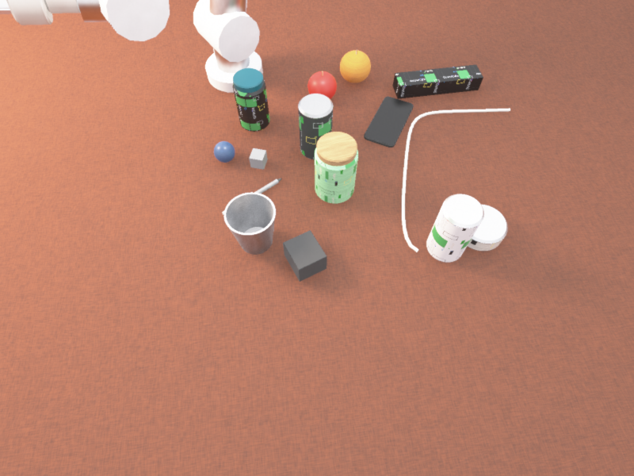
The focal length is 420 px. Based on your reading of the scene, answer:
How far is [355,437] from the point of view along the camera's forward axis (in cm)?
60.6

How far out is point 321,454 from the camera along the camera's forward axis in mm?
595

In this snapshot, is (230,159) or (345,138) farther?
(230,159)

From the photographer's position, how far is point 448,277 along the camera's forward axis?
73.8 centimetres

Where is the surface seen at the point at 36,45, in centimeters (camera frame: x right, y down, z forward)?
(-72.3, -49.4, 107.8)

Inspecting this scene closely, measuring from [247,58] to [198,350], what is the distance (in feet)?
2.176

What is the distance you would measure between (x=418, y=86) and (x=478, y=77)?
13.9cm

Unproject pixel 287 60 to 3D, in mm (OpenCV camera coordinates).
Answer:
(-74, -443, 1047)

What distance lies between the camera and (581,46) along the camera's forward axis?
3.536 feet

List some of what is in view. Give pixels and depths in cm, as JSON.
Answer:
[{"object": "box", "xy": [437, 81], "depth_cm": 95.1}, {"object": "cup", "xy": [251, 220], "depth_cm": 77.1}, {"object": "can", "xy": [454, 227], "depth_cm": 65.8}, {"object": "phone", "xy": [388, 121], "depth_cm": 92.5}]

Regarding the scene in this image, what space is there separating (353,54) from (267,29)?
29.9cm

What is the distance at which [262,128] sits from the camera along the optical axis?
91.3cm

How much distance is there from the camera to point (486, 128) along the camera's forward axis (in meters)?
0.925

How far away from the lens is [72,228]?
791 mm

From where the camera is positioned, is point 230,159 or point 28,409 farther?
point 230,159

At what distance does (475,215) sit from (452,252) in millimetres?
87

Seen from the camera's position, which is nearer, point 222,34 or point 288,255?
point 288,255

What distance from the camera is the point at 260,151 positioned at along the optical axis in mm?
853
